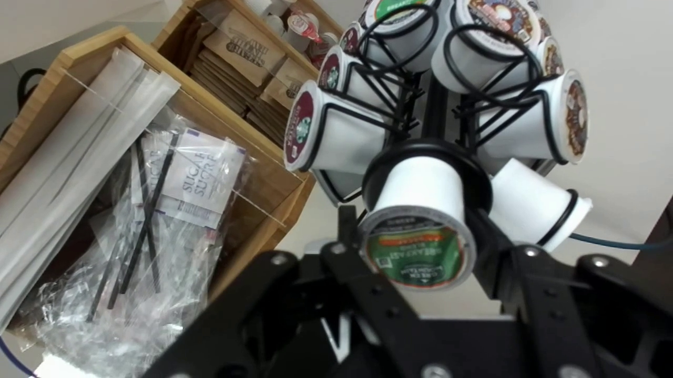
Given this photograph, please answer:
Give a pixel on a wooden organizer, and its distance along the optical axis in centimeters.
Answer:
(231,120), 27.5 centimeters

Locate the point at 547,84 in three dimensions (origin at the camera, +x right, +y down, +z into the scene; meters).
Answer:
(0.106, -0.055, 0.198)

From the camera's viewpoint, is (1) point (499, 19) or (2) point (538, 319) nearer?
(2) point (538, 319)

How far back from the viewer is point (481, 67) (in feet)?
0.690

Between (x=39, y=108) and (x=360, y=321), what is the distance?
24.0 centimetres

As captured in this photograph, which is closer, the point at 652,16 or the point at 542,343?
the point at 542,343

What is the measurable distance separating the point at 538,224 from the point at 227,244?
9.17 inches

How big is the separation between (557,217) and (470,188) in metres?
0.048

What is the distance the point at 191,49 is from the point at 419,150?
26.2cm

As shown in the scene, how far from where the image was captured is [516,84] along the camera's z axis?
0.218 m

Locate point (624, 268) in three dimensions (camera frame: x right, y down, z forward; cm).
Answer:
(8.4, 2.3, 11.4)

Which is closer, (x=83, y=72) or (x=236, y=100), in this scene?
(x=83, y=72)

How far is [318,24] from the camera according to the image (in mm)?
466

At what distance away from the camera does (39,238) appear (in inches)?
10.30

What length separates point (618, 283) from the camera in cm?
10.7

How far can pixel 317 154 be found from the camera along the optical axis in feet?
0.672

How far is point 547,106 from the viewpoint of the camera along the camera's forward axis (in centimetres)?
19.3

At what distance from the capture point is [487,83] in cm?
22.0
